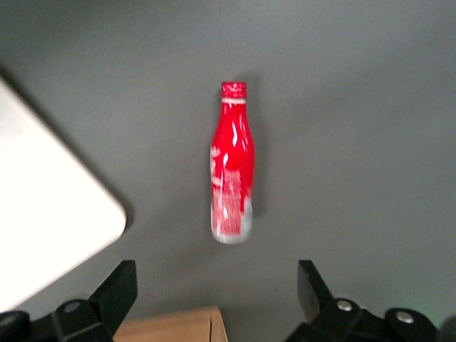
**Question:** Which vertical edge of the picture, left or right, is nearest to the tray at 43,213?
**Answer:** left

**Question:** Which side should I shove the tray at 43,213 from, left or right, so it slides out of the frame across the closer side edge?
**Answer:** right

